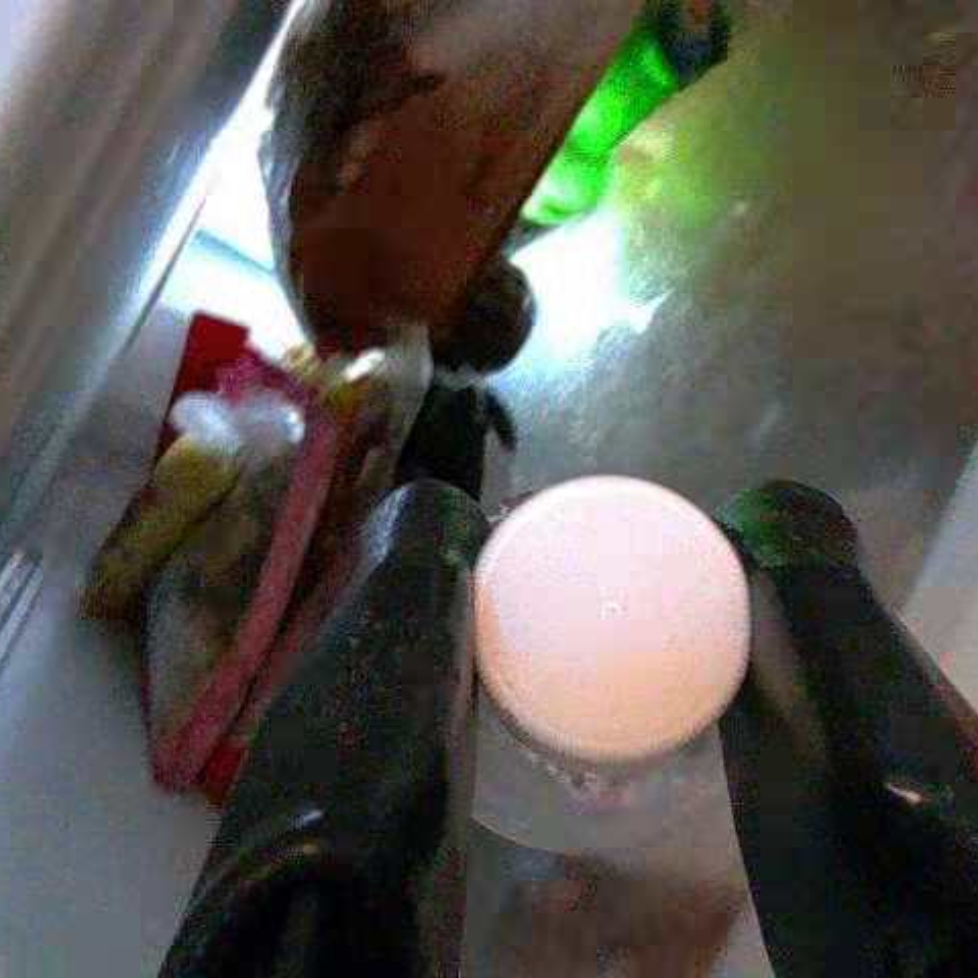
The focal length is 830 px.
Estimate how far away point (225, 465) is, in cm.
39.1
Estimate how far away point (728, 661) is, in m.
0.080
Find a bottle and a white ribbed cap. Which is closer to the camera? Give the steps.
Bottle: pixel (675, 45), depth: about 33.5 cm
White ribbed cap: pixel (610, 585), depth: about 8.3 cm
Comparison: 8.3 < 33.5
Closer: white ribbed cap
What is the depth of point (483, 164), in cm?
31.9
